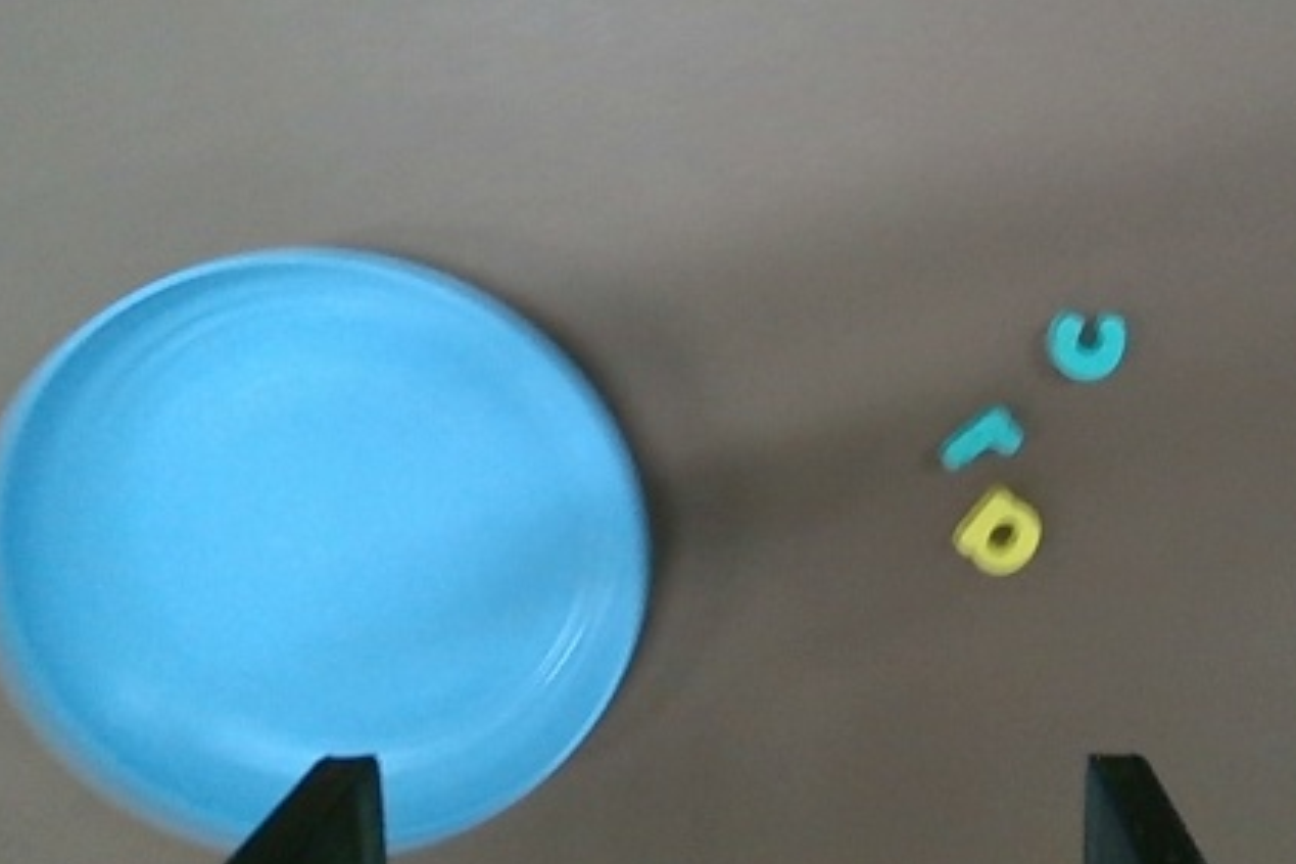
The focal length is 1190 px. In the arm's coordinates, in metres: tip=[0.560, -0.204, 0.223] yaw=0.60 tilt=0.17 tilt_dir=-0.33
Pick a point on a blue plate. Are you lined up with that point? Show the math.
Blue plate: pixel (307, 510)
Where the gripper would land: (707, 367)
Gap right in the picture: about -0.129 m
Gap up in the picture: about -0.038 m
Picture right, in the arm's axes = (cos(yaw), sin(yaw)) = (cos(0.60), sin(0.60)) = (0.825, 0.565)
Picture up, in the arm's axes = (-sin(yaw), cos(yaw)) = (-0.565, 0.825)
Move = gap right * picture right + gap up * picture up = -0.129 * (0.825, 0.565) + (-0.038) * (-0.565, 0.825) = (-0.085, -0.104) m
Target = tip + move = (0.560, -0.204) + (-0.085, -0.104) = (0.475, -0.308) m
Distance to move = sqrt((-0.085)^2 + (-0.104)^2) = 0.134 m
Lined up (within 0.02 m)? 0.134 >= 0.02, so no
